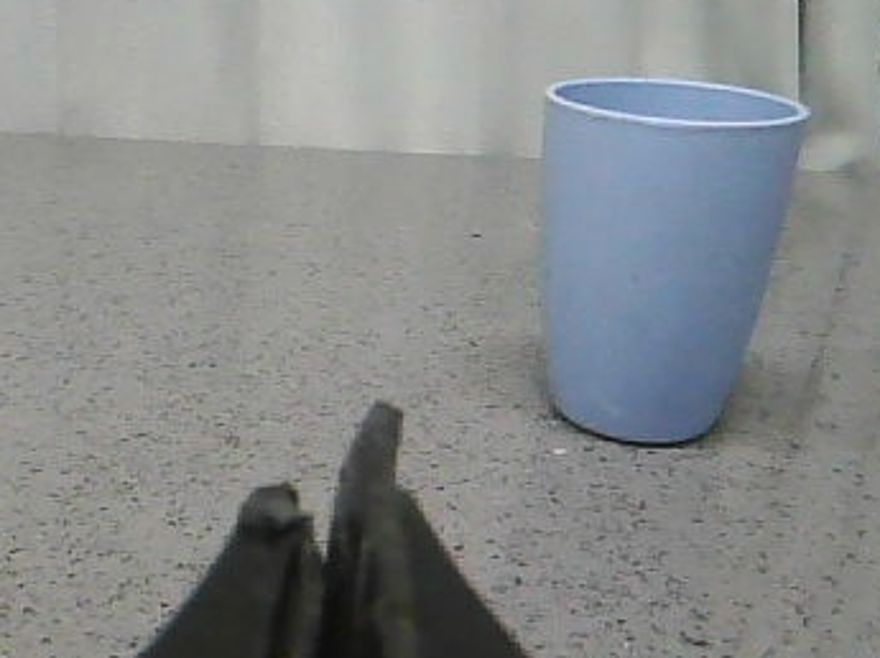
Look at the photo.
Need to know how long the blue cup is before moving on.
12.4 cm
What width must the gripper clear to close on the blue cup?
6.8 cm
